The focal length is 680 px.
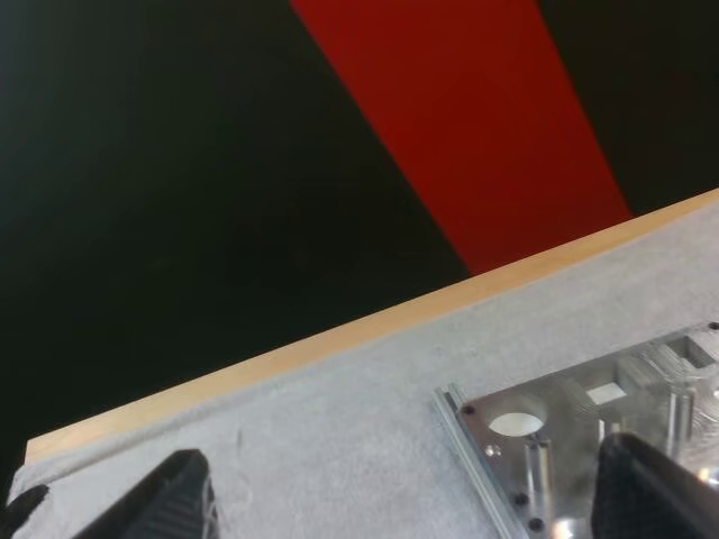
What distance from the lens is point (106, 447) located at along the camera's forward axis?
65.7 cm

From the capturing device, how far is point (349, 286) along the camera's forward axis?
1.07m

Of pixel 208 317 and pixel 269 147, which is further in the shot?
pixel 208 317

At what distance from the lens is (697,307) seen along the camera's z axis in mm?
663

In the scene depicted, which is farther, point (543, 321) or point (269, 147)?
point (269, 147)

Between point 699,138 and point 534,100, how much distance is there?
34.5 centimetres

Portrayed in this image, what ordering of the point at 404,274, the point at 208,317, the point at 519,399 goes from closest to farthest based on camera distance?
the point at 519,399 < the point at 208,317 < the point at 404,274

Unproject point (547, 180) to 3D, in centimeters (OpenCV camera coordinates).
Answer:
(28.1, -16.5, 111.2)

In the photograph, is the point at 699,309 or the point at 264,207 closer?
the point at 699,309

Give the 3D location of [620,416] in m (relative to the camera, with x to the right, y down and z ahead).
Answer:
(0.163, 0.089, 0.456)

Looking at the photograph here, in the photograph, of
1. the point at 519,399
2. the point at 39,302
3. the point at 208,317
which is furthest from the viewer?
the point at 208,317

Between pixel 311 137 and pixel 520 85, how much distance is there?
32.4 cm

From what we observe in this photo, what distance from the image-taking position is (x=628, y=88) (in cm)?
108.0

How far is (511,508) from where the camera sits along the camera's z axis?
0.46 m

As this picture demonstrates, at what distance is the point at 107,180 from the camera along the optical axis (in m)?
0.88

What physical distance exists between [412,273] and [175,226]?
0.38 meters

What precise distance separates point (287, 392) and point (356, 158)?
42.4 centimetres

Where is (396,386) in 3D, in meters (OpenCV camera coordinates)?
(0.021, 0.100, 0.649)

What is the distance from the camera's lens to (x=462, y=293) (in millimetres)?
756

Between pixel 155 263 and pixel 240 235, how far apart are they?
122 millimetres

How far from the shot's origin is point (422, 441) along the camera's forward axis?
1.928ft

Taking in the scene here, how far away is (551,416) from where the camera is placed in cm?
51.3

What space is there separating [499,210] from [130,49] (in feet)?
1.94
